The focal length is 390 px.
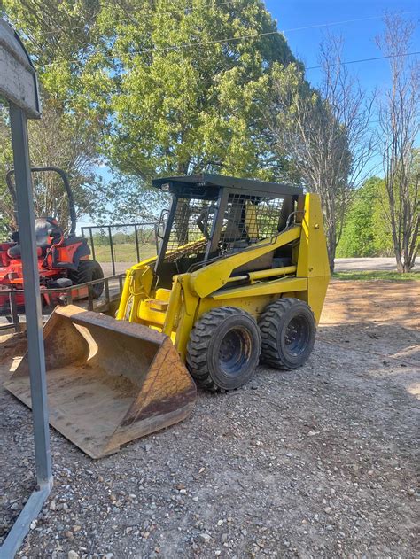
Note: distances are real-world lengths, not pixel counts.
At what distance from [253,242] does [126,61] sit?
13104mm

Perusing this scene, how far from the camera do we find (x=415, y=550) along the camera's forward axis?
1.99 meters

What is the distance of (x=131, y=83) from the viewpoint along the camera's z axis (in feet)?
46.3

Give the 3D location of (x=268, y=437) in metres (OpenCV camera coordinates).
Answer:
(0.44, 1.21, 3.01)

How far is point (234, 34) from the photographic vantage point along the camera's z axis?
46.6 feet

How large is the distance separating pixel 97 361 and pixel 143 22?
49.8 feet

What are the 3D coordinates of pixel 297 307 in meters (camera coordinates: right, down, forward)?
(0.99, 0.32, 4.47)

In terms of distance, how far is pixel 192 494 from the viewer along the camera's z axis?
2.33m

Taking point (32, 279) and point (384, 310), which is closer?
point (32, 279)

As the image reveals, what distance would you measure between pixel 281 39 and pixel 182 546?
16.9 m

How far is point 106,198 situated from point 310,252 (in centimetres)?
1510

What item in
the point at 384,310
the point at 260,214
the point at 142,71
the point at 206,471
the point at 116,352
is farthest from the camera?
the point at 142,71

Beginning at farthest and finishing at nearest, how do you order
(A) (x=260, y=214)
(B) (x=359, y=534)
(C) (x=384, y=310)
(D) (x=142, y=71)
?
(D) (x=142, y=71) > (C) (x=384, y=310) > (A) (x=260, y=214) > (B) (x=359, y=534)

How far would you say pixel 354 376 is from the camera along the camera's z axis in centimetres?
442

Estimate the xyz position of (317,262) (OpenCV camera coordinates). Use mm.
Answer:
(1355, -212, 4938)

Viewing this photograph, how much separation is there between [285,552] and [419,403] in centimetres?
240

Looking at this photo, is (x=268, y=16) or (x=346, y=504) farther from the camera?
(x=268, y=16)

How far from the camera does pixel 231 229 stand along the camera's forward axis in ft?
14.1

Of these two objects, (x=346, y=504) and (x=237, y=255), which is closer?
(x=346, y=504)

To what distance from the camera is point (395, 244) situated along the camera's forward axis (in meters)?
15.3

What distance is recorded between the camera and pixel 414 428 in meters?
3.21

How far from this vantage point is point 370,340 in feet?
19.8

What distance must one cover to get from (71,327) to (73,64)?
15721 millimetres
